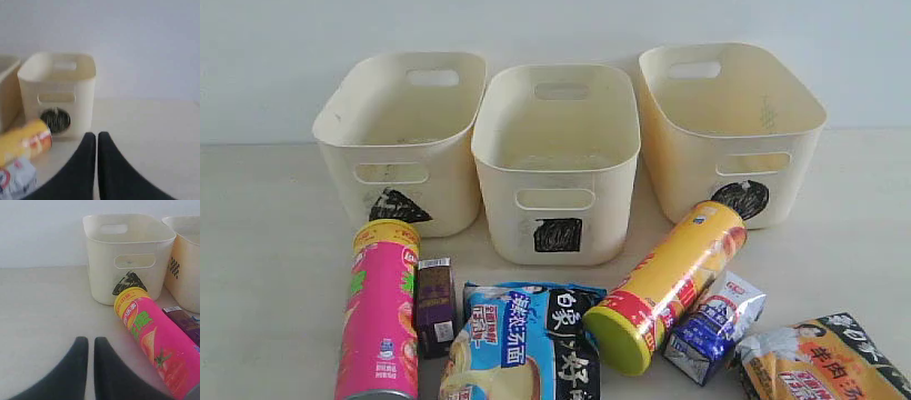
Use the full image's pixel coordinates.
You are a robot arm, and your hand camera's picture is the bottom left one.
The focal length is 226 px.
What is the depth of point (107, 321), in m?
0.448
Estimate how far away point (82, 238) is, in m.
0.640
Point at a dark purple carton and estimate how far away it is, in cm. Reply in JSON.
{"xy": [190, 329], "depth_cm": 33.1}
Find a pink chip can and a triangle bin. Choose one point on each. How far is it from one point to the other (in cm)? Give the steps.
Pink chip can: at (169, 350), depth ≈ 30.3 cm
Triangle bin: at (125, 260), depth ≈ 47.0 cm
Offset across the image ≈ 15.4 cm
Depth offset = 47.0 − 30.3 = 16.7 cm
Straight-line distance = √(offset across the image² + depth offset²) = √(15.4² + 16.7²) = 22.7 cm
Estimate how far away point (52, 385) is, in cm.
6.9
